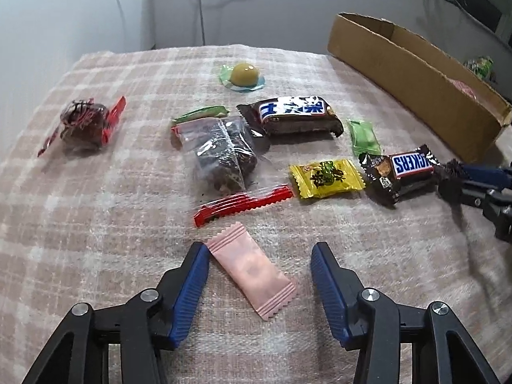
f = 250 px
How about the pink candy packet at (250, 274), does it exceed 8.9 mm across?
Yep
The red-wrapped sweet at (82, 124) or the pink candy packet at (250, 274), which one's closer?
The pink candy packet
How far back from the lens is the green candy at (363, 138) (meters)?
0.182 m
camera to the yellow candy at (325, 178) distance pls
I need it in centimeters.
14.7 cm
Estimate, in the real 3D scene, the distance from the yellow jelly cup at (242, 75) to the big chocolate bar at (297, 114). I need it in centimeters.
7.8 cm
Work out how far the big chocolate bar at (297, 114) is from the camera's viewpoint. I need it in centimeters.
16.7 cm
